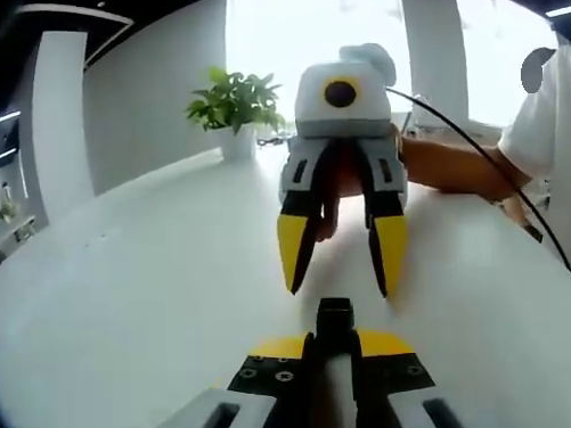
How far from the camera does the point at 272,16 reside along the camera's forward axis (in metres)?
1.701

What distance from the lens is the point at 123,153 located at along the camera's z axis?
2457 mm

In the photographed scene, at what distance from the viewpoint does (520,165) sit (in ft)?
0.683

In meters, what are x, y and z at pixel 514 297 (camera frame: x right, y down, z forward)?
(0.164, 0.062, 0.108)

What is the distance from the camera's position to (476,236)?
19.3cm

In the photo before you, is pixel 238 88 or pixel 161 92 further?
pixel 161 92

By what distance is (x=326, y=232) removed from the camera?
205 millimetres

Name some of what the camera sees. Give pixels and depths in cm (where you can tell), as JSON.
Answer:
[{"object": "potted green plant", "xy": [234, 107], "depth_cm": 73.6}, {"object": "black cable", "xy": [528, 204]}, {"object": "white table", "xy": [120, 310]}]

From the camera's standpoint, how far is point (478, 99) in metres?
1.566

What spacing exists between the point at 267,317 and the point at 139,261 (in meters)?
0.187

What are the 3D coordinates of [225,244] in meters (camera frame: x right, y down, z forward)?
(-0.067, 0.032, 0.257)

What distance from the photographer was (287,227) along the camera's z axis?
158mm

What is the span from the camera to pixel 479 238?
0.617 ft

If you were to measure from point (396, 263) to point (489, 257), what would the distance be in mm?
121

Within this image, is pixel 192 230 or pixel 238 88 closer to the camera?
pixel 192 230

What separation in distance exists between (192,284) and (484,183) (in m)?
0.397

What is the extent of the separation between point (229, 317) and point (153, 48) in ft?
9.829

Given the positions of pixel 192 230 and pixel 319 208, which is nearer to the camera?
pixel 319 208
